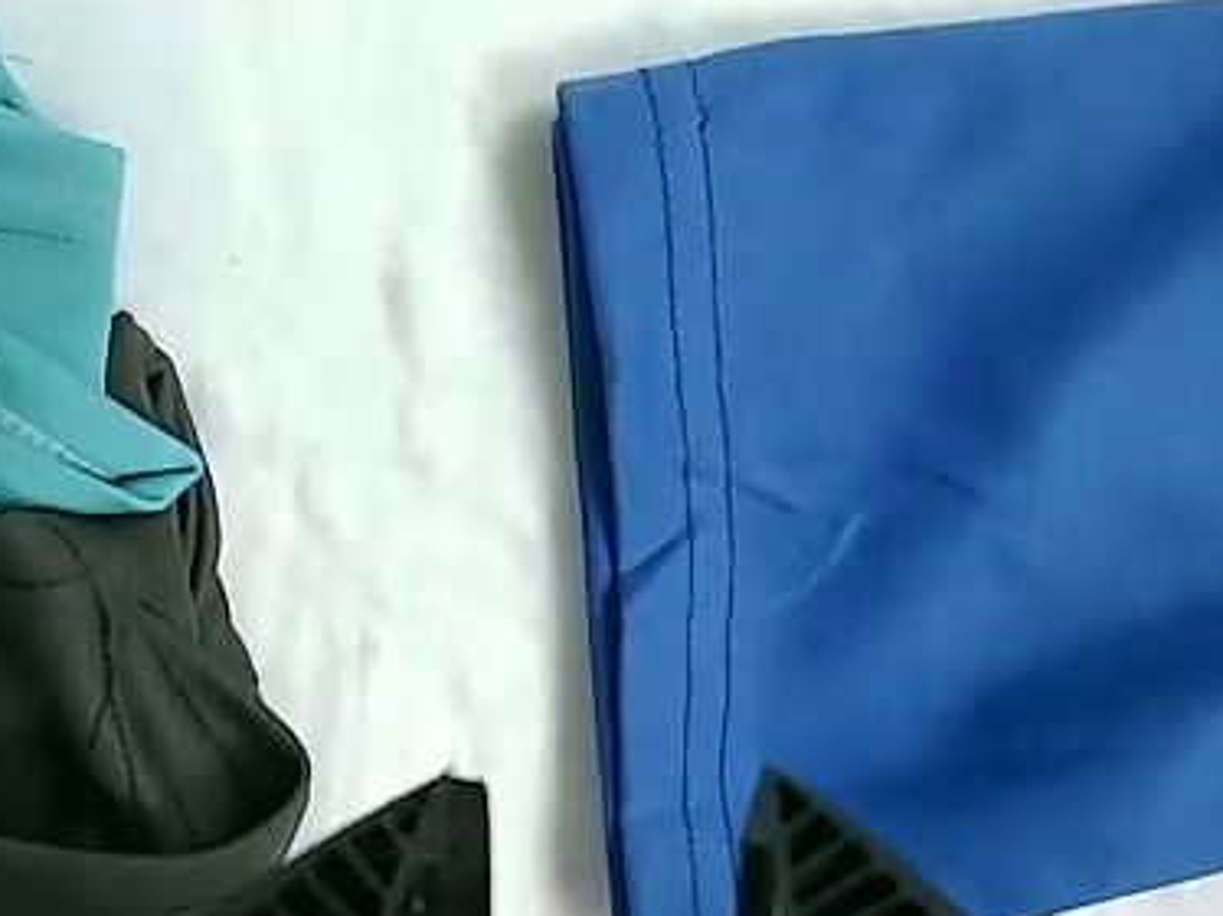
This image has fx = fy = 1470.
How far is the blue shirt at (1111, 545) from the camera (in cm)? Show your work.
True size ≈ 14.2 cm
Edge pixels: (1067, 14), (1140, 891)
Size in pixels = √((1140 − 1067)² + (891 − 14)²) = 880 px
Distance from the camera = focal length × true size ÷ size in pixels = 1470 × 14.2 ÷ 880 = 23.7 cm
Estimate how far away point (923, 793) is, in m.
0.25
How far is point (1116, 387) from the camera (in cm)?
24.1
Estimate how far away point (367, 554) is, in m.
0.26
